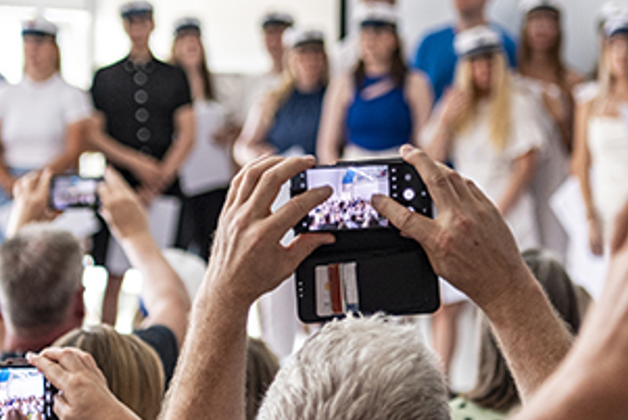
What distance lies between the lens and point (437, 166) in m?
1.35

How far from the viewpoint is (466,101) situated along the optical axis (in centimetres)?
606

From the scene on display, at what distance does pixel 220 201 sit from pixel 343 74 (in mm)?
902

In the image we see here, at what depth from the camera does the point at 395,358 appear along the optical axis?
1.22 m

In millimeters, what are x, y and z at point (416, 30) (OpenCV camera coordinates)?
(530, -933, 7507)

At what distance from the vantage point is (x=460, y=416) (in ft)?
8.01

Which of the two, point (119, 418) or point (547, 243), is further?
point (547, 243)

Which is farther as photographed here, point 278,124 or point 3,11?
point 3,11

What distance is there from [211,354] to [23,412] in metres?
0.47

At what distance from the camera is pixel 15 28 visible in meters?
8.83

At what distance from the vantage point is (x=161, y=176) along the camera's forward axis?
260 inches

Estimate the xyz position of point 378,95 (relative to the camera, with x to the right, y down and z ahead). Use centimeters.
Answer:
(28, -50, 635)

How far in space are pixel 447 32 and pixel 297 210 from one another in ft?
18.6

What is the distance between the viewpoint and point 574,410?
2.62 ft

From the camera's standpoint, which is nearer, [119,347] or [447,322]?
[119,347]

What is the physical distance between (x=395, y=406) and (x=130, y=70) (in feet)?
18.6

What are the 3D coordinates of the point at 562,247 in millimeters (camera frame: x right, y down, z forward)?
(1116, 170, 6465)

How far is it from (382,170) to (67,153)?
5.11 metres

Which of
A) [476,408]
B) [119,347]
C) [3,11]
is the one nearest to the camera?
[119,347]

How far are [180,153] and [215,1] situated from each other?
2022 mm

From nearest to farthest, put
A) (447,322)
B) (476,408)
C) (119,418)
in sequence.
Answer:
(119,418), (476,408), (447,322)

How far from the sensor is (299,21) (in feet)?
26.6

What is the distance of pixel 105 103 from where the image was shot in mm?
6714
